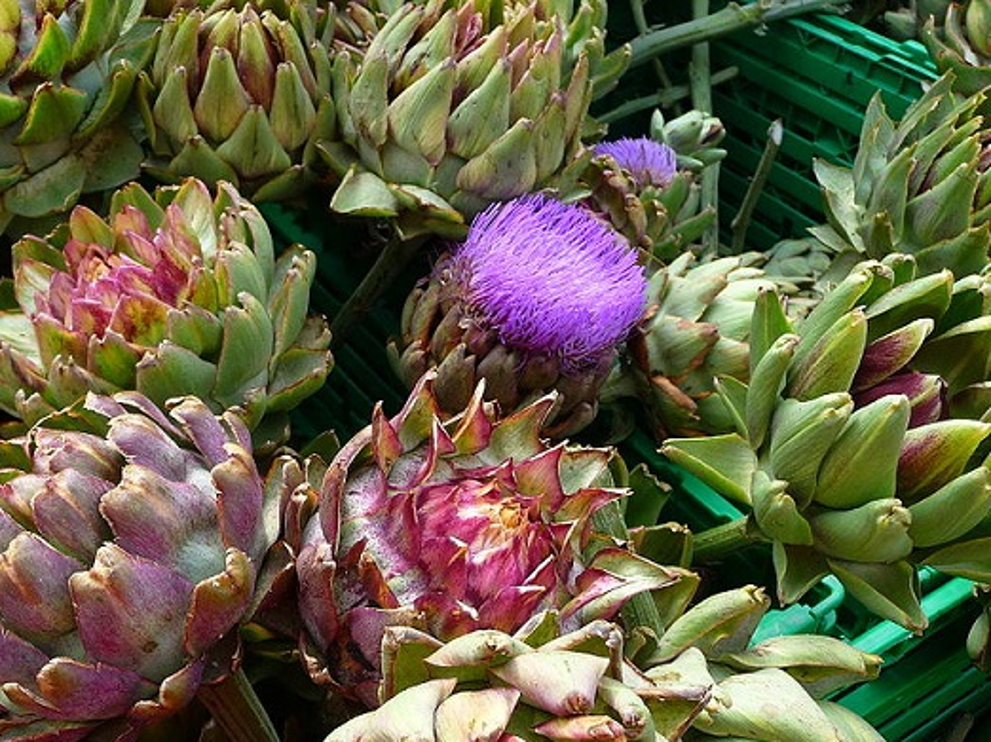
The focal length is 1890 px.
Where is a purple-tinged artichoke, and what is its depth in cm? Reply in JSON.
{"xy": [456, 536], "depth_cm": 50.3}
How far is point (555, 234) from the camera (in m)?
0.639
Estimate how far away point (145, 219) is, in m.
0.607
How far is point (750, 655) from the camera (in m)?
0.555
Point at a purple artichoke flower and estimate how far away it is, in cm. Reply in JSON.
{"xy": [551, 279], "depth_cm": 62.3}
